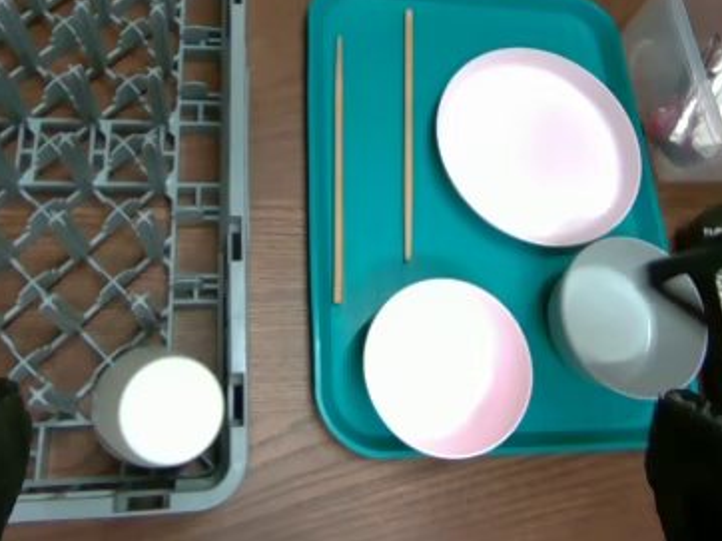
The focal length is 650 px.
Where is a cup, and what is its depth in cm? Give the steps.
Position in the image: (160, 394)
Edges: (96, 385), (219, 433)
Size in pixels = √((219 − 96)² + (433 − 385)²) = 132 px
Actual size ≈ 7.7 cm
Distance = focal length × actual size ÷ size in pixels = 650 × 7.7 ÷ 132 = 37.9 cm
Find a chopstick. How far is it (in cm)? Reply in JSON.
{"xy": [342, 106], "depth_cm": 55.3}
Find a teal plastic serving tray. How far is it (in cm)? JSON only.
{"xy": [473, 20], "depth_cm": 61.3}
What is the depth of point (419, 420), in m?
0.444
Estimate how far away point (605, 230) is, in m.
0.533
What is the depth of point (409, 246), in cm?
51.6
